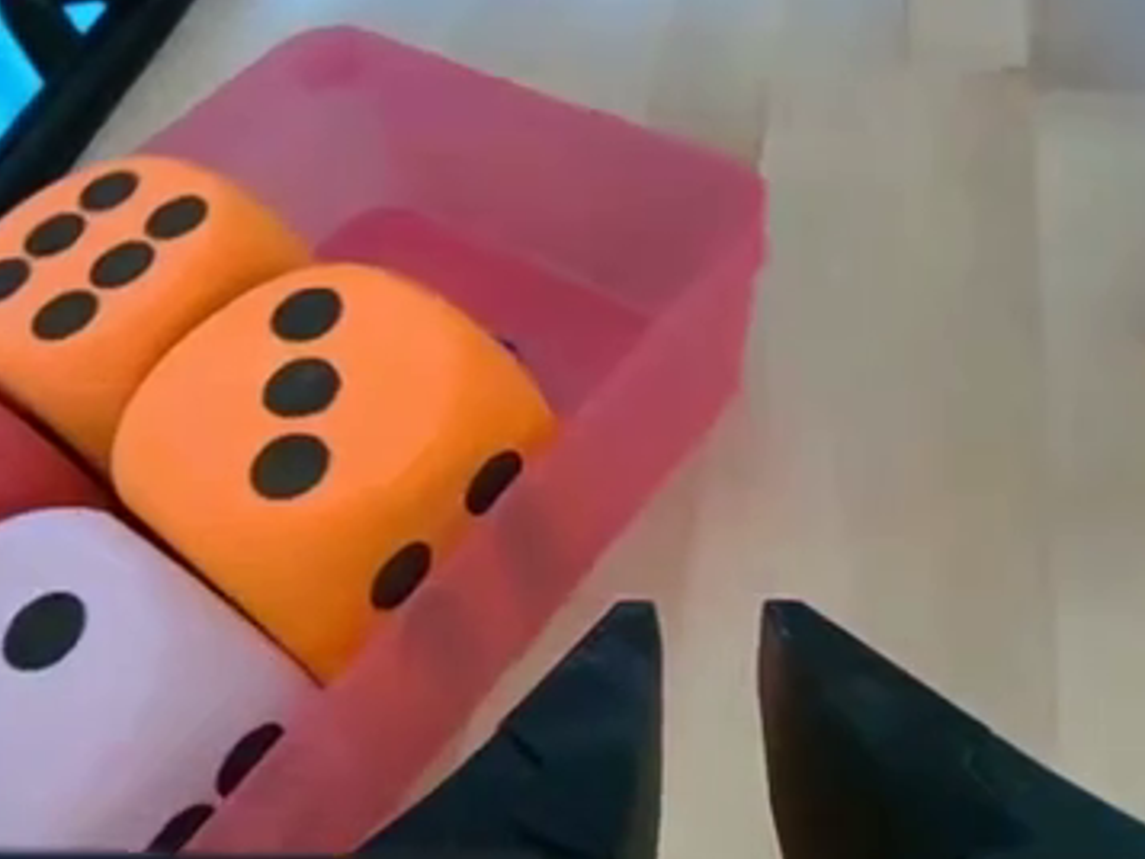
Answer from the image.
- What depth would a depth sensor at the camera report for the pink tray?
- The pink tray sits about 0.337 meters away.
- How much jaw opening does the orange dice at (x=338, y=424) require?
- About 0.079 meters, judging by the image.
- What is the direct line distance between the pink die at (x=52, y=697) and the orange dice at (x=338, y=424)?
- roughly 0.075 meters
